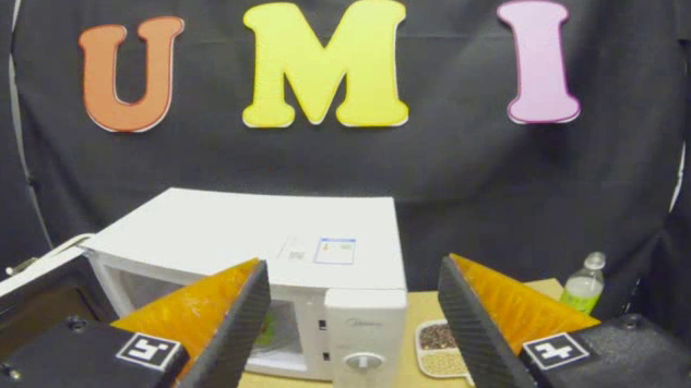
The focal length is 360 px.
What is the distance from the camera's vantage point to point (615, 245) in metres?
0.699

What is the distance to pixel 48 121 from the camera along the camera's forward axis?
0.485m

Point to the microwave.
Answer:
[263,240]

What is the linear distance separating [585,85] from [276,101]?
61.3cm

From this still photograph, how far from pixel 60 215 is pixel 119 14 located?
470 millimetres

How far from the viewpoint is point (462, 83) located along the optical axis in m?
0.570

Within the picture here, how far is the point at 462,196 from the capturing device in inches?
25.24

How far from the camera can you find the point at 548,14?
0.498m

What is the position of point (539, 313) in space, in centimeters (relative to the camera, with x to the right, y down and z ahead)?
(6.2, 4.8, 9.7)

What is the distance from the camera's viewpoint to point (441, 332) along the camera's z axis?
1.508ft

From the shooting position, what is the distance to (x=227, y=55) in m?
0.561

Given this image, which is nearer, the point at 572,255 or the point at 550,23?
the point at 550,23

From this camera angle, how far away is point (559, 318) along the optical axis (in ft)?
0.298

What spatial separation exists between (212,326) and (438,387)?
39.4cm

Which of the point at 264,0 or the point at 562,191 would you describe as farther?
the point at 562,191

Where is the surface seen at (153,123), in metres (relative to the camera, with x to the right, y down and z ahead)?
(-0.359, -0.133, 0.569)

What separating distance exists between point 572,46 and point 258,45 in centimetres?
60.7

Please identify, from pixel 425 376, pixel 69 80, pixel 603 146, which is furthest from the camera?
pixel 603 146
